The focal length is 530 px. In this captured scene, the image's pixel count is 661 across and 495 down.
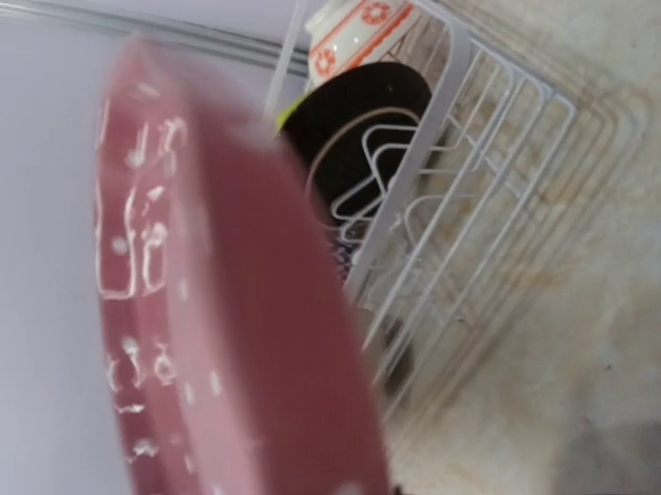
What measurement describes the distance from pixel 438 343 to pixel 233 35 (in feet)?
1.983

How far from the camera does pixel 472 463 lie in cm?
34.2

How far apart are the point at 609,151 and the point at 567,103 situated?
37 mm

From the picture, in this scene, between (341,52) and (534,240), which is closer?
(534,240)

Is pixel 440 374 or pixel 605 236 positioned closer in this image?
pixel 605 236

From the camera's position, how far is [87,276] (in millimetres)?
707

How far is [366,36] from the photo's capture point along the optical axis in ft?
1.260

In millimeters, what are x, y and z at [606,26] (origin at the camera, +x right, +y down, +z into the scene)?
(166, -131, 275)

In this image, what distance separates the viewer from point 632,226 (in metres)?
0.250

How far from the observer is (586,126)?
0.940ft

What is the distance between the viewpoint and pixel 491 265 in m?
0.356

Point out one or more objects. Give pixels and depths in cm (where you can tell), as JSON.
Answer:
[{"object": "plate", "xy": [237, 309]}, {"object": "white wire dish rack", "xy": [465, 206]}, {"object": "red-white bowl", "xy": [356, 31], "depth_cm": 38.6}]

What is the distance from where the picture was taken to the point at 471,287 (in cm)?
37.2

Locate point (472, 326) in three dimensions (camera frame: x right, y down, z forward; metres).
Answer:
(0.105, 0.056, 0.365)

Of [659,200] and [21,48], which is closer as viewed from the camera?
[659,200]

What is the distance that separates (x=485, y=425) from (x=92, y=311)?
1.886 ft

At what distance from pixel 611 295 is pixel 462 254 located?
14.1cm

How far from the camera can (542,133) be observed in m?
0.321
